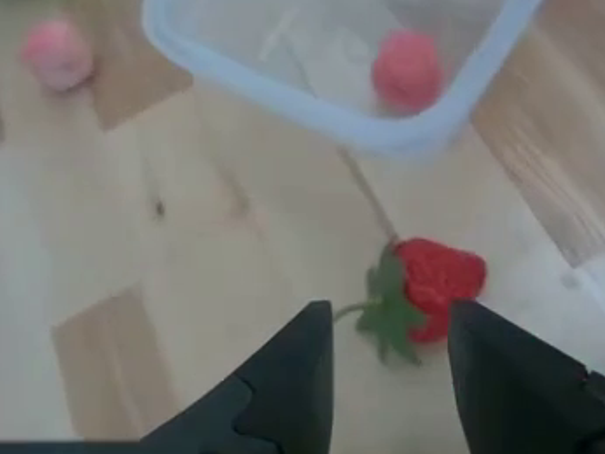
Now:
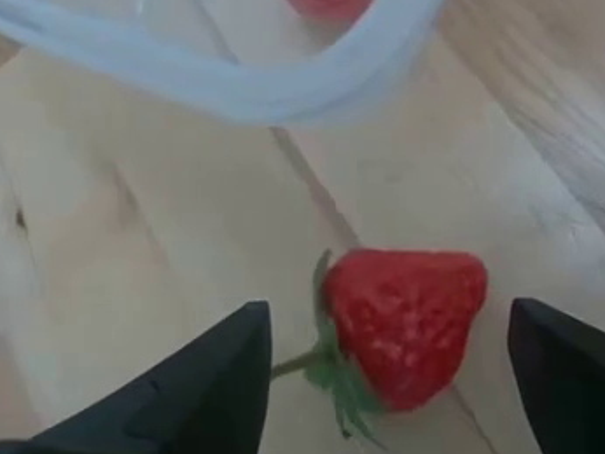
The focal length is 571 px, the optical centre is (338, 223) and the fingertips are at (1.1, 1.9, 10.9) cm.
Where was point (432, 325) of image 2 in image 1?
[454, 290]
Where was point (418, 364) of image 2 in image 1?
[444, 311]
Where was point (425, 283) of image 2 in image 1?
[450, 260]
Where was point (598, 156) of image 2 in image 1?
[560, 205]
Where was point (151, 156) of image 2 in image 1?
[263, 175]
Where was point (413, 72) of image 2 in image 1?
[451, 145]
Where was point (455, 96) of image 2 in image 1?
[474, 161]
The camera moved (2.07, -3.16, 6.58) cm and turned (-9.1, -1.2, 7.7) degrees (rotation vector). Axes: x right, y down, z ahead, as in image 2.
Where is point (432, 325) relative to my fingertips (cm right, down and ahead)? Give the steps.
Match in image 1: (454, 290)
Lens distortion: small
Corrected for the turn = (454, 290) rotated by (9.1, 1.2, -7.7) degrees = (468, 182)
Shift in y = 182 - 325 = -143 px
Pixels from centre = 182 - 223 = -41 px
Depth = (focal length * move down - pixels from centre * move ahead) / shift = (571 * (-3.16) - (-41) * 6.58) / (-143) = (-1804.36 - (-269.78)) / (-143) = -1534.58 / (-143) = 10.7 cm
Right of the camera = (x - centre x) * depth / focal length = (432 - 338) * 10.7 / 571 = 1.8 cm
Down from the camera = (y - centre y) * depth / focal length = (325 - 223) * 10.7 / 571 = 1.9 cm
Offset = (right, down, depth) - fingertips = (1.8, 1.9, 10.7) - (1.1, 1.9, 10.9) = (0.7, 0.0, -0.2) cm
Would closing now pinch that exact spot? yes
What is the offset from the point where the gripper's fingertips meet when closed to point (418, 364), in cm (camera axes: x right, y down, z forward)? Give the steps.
Match in image 1: (444, 311)
Lens distortion: small
Corrected for the turn = (444, 311) rotated by (9.1, 1.2, -7.7) degrees = (460, 204)
Shift in y = 204 - 364 = -160 px
Pixels from centre = 204 - 223 = -19 px
Depth = (focal length * move down - pixels from centre * move ahead) / shift = (571 * (-3.16) - (-19) * 6.58) / (-160) = (-1804.36 - (-125.02)) / (-160) = -1679.34 / (-160) = 10.5 cm
Right of the camera = (x - centre x) * depth / focal length = (418 - 338) * 10.5 / 571 = 1.5 cm
Down from the camera = (y - centre y) * depth / focal length = (364 - 223) * 10.5 / 571 = 2.6 cm
Offset = (right, down, depth) - fingertips = (1.5, 2.6, 10.5) - (1.1, 1.9, 10.9) = (0.4, 0.7, -0.4) cm
Would closing now pinch that exact spot? yes
